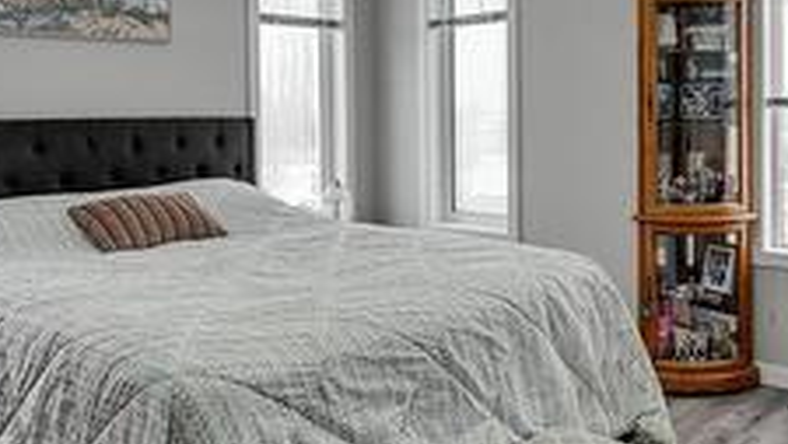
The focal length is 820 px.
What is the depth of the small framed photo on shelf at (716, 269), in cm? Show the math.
Edge pixels: (721, 243), (716, 295)
Real span: about 24.3 cm
Span in the image = sqrt((721 - 716)^2 + (295 - 243)^2) = 52 px
Depth = focal length * real span / span in the image = 820 * 24.3 / 52 = 383.2 cm
